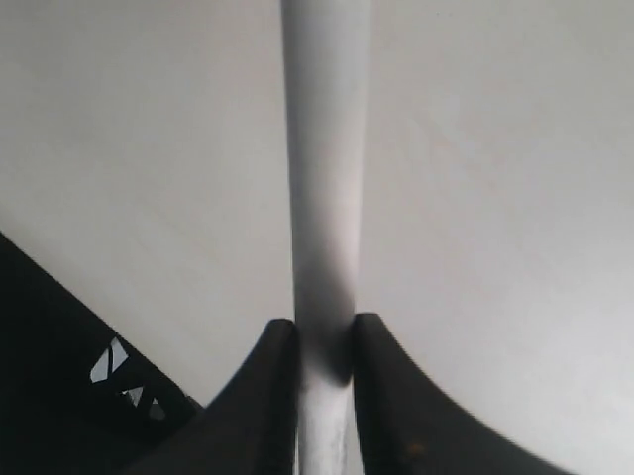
- distance from camera to the point at [509, 156]: 9 inches.
- camera-nearest of the point at [368, 460] and the point at [522, 88]: The point at [368, 460].
- camera-to-point at [379, 68] distance: 9 inches.
- closest between the point at [140, 350] and the point at [375, 426]: The point at [375, 426].
- viewer distance to the point at [108, 392]: 14 inches.
